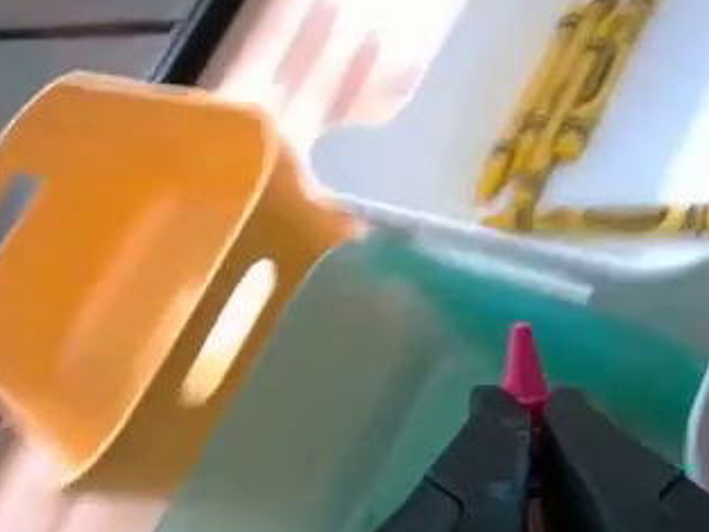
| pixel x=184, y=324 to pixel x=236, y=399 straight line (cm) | 2.7 |
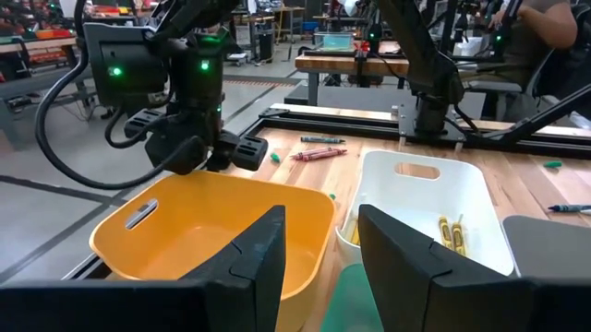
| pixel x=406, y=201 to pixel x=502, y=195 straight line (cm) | 16.9 |
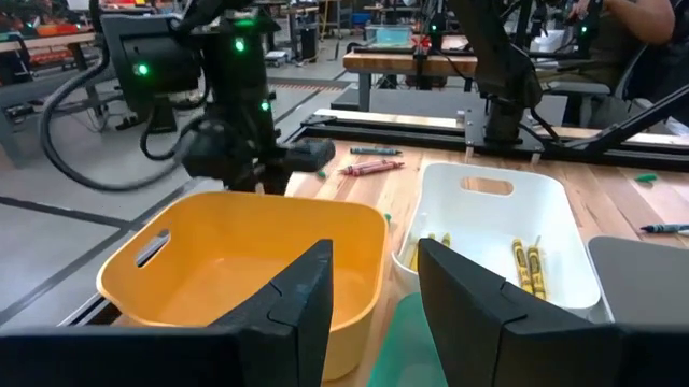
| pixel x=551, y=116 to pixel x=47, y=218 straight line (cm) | 270.4 |
